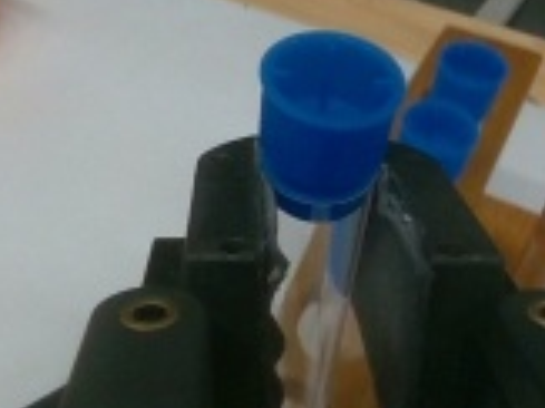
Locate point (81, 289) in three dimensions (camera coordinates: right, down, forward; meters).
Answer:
(-0.072, 0.032, 0.273)

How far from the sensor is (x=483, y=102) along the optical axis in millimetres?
169

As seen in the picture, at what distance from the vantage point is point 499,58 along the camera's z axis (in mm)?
174

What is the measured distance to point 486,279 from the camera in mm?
75

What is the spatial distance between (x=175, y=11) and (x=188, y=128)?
0.10 m

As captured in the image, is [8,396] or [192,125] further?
[192,125]

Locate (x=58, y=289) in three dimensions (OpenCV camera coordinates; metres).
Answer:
(-0.081, 0.032, 0.272)

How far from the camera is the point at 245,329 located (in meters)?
0.08

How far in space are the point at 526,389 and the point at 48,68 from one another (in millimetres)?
346

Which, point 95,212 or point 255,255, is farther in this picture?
point 95,212

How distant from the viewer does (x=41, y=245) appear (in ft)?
0.94

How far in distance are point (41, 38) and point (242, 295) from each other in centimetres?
35.0

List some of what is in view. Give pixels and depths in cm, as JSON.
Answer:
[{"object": "blue cap", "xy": [329, 118], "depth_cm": 6.7}]

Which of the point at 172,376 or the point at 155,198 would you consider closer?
the point at 172,376

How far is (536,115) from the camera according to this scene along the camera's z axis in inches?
14.22

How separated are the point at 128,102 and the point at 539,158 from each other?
0.642 ft

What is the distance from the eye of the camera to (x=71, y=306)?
0.27 metres

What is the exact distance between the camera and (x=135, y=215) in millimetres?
300
